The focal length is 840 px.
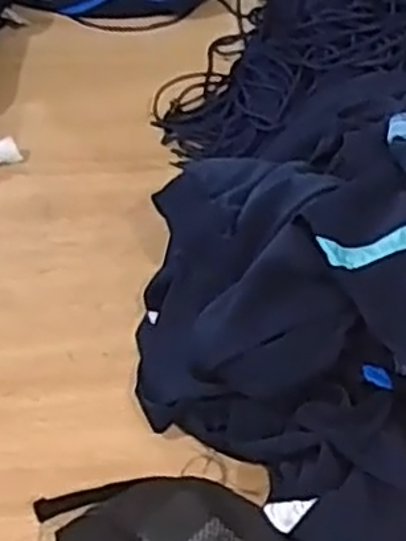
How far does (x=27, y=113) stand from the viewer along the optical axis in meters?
0.994

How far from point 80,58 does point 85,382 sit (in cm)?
46.9

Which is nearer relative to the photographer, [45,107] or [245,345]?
[245,345]

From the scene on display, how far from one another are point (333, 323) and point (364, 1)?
0.479 meters

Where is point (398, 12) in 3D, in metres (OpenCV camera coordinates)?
(0.223, -0.293, 0.936)

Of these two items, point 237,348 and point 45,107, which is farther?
point 45,107

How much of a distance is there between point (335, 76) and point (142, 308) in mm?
337

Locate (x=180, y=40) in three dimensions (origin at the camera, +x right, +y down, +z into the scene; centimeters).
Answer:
(-2.6, -29.2, 108.3)

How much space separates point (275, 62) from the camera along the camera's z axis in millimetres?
976

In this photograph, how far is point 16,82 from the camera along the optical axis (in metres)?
1.038

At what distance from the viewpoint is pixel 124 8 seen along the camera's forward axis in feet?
3.732

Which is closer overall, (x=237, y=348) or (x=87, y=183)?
(x=237, y=348)

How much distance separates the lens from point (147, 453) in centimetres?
71.4

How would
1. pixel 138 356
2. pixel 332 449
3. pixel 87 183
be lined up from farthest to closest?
1. pixel 87 183
2. pixel 138 356
3. pixel 332 449

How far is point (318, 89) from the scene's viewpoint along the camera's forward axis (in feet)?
2.979

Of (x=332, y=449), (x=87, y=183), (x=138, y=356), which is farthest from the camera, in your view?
(x=87, y=183)

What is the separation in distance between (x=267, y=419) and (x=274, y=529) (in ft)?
0.322

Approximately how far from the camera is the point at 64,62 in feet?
3.457

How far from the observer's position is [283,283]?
2.077 feet

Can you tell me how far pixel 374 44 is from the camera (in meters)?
0.920

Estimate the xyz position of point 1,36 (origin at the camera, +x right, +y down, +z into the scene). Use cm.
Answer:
(-24.4, -28.9, 108.3)

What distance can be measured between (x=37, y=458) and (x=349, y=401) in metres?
0.263

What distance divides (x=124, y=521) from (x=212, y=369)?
129 millimetres
